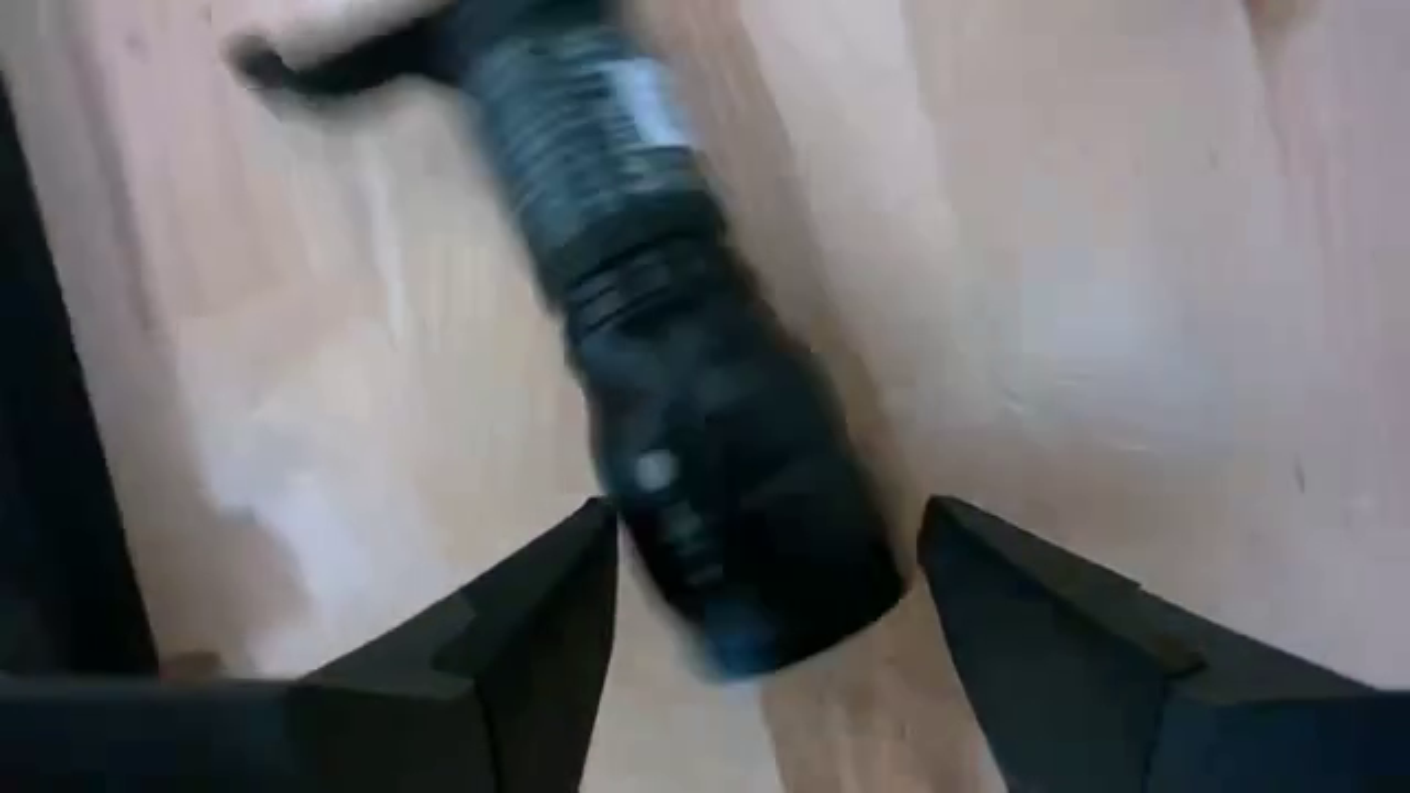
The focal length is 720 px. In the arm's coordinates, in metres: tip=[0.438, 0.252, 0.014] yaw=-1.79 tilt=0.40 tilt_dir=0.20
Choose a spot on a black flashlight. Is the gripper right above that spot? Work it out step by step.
Black flashlight: at (686, 430)
Where the gripper would land: (777, 526)
Offset right in the image ≈ -0.011 m
Offset up in the image ≈ 0.015 m
Image right, in the arm's axes = (cos(yaw), sin(yaw)) = (cos(-1.79), sin(-1.79)) = (-0.217, -0.976)
Image up, in the arm's axes = (-sin(yaw), cos(yaw)) = (0.976, -0.217)
Move = offset right × image right + offset up × image up = -0.011 × (-0.217, -0.976) + 0.015 × (0.976, -0.217) = (0.017, 0.007) m
Target = tip + move = (0.438, 0.252) + (0.017, 0.007) = (0.455, 0.259) m
Length of the move = √(0.017² + 0.007²) = 0.018 m
Lined up (within 0.02 m)? 0.018 < 0.02, so yes
